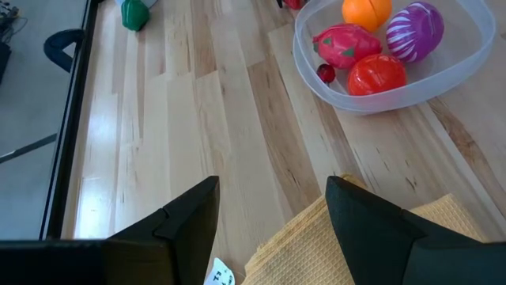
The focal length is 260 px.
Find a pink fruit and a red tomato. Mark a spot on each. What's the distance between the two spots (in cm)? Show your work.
Pink fruit: at (344, 43), depth ≈ 27.5 cm
Red tomato: at (377, 73), depth ≈ 25.0 cm
Difference across the image ≈ 4.6 cm
Depth difference = 27.5 − 25.0 = 2.5 cm
Total distance = √(difference across the image² + depth difference²) = √(4.6² + 2.5²) = 5.2 cm
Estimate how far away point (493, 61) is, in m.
0.262
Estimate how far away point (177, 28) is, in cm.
47.6
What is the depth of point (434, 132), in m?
0.254
